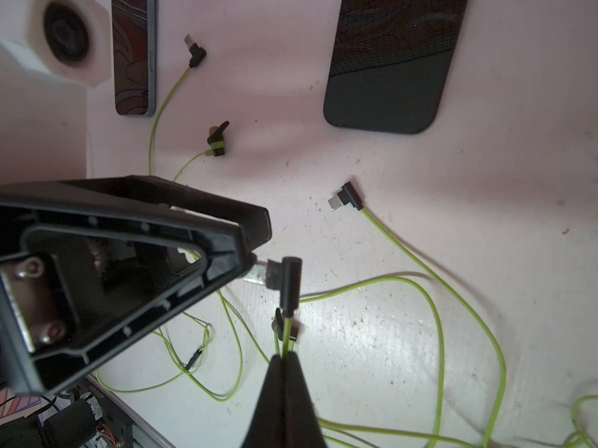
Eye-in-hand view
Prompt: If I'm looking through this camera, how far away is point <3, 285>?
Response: I'd estimate 0.078 m.

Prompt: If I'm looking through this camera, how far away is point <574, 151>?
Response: I'd estimate 0.133 m.

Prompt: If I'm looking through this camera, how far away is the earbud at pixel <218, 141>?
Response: I'd estimate 0.229 m.

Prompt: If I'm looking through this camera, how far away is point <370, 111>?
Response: I'd estimate 0.170 m.

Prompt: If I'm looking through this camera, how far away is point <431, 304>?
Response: I'd estimate 0.169 m.

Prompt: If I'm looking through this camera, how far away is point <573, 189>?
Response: I'd estimate 0.135 m.

